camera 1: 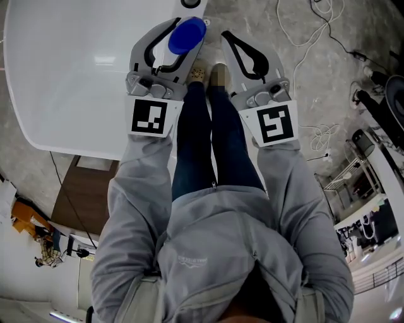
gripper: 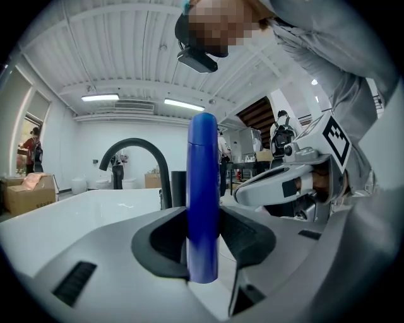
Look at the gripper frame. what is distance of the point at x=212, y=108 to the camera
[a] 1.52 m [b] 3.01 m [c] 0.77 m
b
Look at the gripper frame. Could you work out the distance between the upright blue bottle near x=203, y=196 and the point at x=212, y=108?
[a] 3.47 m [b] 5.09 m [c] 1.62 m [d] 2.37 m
a
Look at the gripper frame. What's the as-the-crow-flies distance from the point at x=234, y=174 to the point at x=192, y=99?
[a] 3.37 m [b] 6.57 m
a
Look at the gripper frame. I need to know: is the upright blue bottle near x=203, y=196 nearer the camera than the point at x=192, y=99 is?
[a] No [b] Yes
b
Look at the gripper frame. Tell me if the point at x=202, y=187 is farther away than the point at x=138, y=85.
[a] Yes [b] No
b
